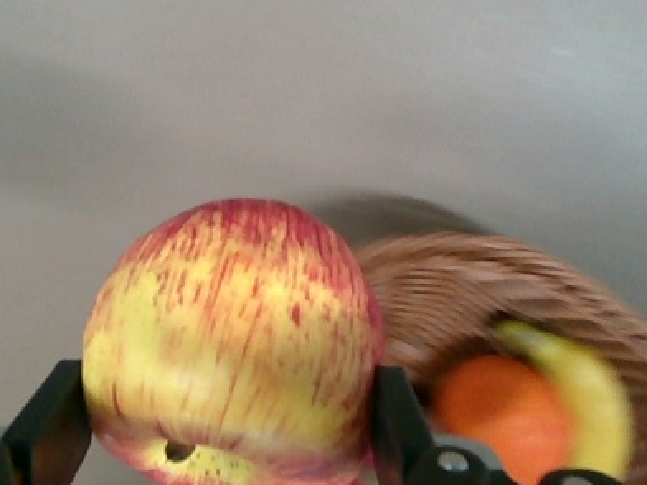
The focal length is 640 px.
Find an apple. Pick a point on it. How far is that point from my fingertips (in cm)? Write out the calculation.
Where the fingertips would meet: pixel (230, 413), depth ≈ 16.4 cm
Apple: pixel (235, 334), depth ≈ 12.2 cm
Ahead = object depth - fingertip depth = 12.2 - 16.4 = -4.2 cm
Right of the fingertips ≈ 0.4 cm
Down from the fingertips ≈ -3.1 cm
Straight-line distance = sqrt(ahead^2 + right^2 + down^2) = sqrt((-4.2)^2 + 0.4^2 + (-3.1)^2) = 5.2 cm
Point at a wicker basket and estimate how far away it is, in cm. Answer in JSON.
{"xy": [443, 284], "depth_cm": 36.5}
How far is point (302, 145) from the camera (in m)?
0.378
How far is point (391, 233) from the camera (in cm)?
39.2
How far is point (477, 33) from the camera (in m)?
0.360
